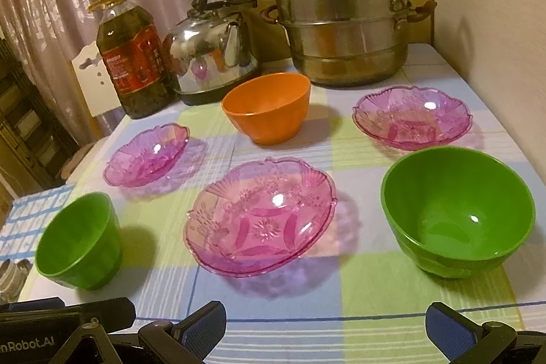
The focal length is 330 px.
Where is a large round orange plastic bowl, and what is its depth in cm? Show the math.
Pixel: (262, 101)
Endpoints: (231, 122), (309, 96)
Span in pixels = sqrt((309 - 231)^2 + (122 - 96)^2) = 82 px
Actual span: about 12.8 cm
Depth = focal length * actual span / span in pixels = 330 * 12.8 / 82 = 51.5 cm
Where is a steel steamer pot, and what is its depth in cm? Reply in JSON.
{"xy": [344, 10], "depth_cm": 50.1}
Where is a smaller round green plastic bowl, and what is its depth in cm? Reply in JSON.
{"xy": [459, 211], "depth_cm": 34.6}
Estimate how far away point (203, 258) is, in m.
0.334
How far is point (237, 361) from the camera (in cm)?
29.1
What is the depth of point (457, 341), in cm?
9.9
